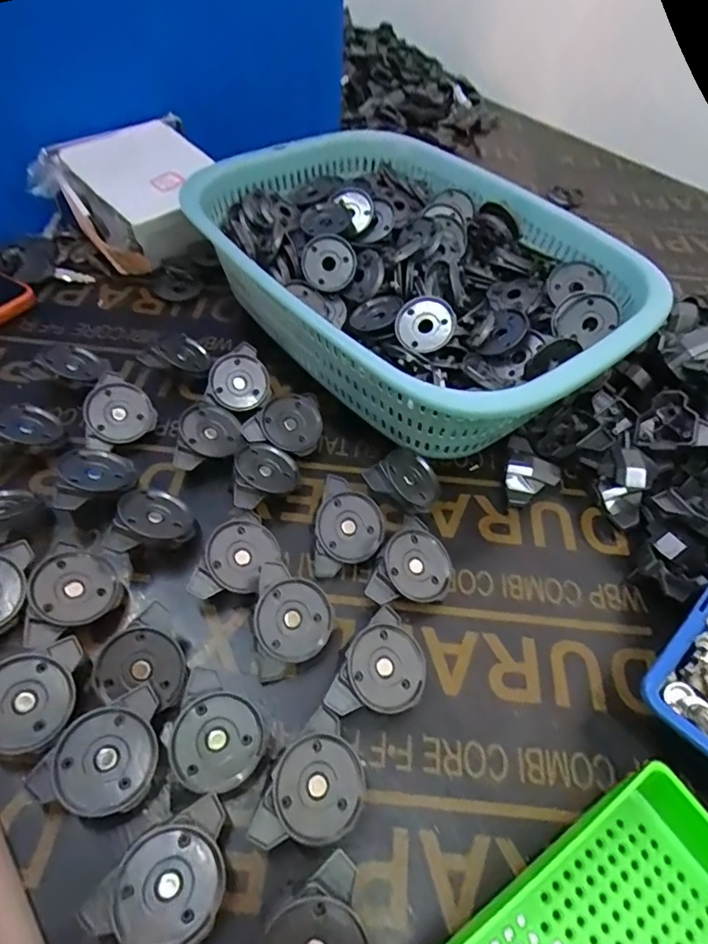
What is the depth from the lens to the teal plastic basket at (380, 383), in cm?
42.8
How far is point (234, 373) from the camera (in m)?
0.391
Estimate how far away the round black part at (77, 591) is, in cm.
29.5
